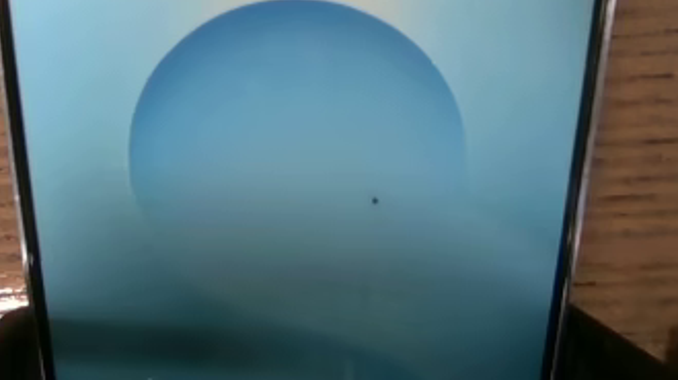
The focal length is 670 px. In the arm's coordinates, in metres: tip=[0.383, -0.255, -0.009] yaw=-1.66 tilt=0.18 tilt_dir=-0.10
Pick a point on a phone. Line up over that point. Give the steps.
Phone: at (298, 44)
Where the gripper would land: (294, 342)
Error right in the image ≈ 0.000 m
Error up in the image ≈ 0.044 m
Image right, in the arm's axes = (cos(yaw), sin(yaw)) = (cos(-1.66), sin(-1.66)) = (-0.089, -0.996)
Image up, in the arm's axes = (-sin(yaw), cos(yaw)) = (0.996, -0.089)
Move = error right × image right + error up × image up = 0.000 × (-0.089, -0.996) + 0.044 × (0.996, -0.089) = (0.044, -0.004) m
Target = tip + move = (0.383, -0.255) + (0.044, -0.004) = (0.427, -0.259) m
Length of the move = √(0.044² + (-0.004)²) = 0.044 m
Lined up to begin with (within 0.02 m)? 0.044 ≥ 0.02, so no
